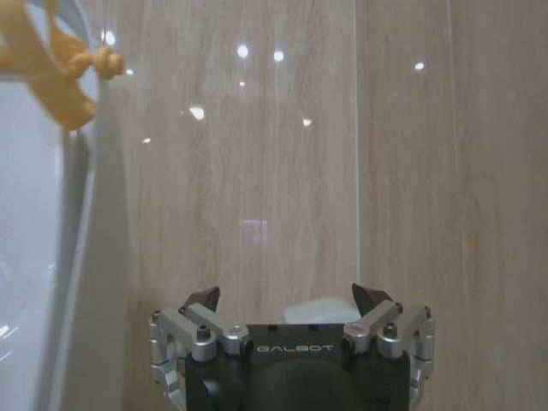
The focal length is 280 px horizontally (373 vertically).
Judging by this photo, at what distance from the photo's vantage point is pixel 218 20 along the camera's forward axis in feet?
1.70

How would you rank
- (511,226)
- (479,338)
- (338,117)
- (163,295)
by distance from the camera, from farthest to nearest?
(338,117) > (163,295) > (479,338) > (511,226)

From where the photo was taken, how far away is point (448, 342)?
32.0 centimetres

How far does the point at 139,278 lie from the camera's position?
446mm

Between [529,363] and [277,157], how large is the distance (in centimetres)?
37.4

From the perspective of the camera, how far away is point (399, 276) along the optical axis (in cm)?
45.1

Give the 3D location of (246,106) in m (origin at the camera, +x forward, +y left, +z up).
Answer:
(0.498, 0.055, 0.143)

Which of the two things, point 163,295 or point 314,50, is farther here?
point 314,50

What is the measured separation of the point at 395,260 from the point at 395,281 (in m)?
0.03

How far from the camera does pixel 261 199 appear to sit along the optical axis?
47.4 centimetres

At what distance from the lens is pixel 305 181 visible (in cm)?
48.7

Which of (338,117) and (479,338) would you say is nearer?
(479,338)

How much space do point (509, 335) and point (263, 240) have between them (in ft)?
1.06

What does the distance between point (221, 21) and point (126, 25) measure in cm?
17.2

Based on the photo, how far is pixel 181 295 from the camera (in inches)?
17.92

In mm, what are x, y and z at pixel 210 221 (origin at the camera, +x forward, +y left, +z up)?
(461, 111, -12)

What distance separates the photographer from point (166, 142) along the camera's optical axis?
0.47 meters

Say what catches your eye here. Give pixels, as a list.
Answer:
- tag (68, 79)
